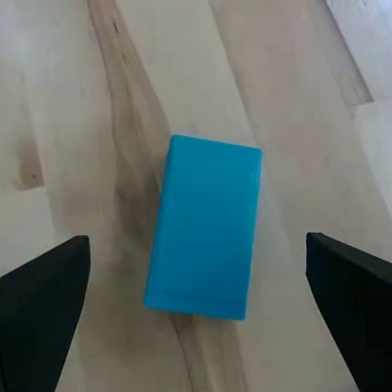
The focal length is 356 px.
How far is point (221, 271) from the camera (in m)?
0.127
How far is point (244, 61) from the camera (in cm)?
16.5
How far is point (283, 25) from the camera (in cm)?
16.9
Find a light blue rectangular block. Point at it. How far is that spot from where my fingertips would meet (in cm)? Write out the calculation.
Where the fingertips would meet: at (206, 253), depth ≈ 10.9 cm
Light blue rectangular block: at (205, 227), depth ≈ 13.0 cm
Ahead = object depth - fingertip depth = 13.0 - 10.9 = 2.1 cm
Right of the fingertips ≈ 0.1 cm
Down from the fingertips ≈ -0.6 cm
Total distance = √(ahead² + right² + down²) = √(2.1² + 0.1² + (-0.6)²) = 2.2 cm
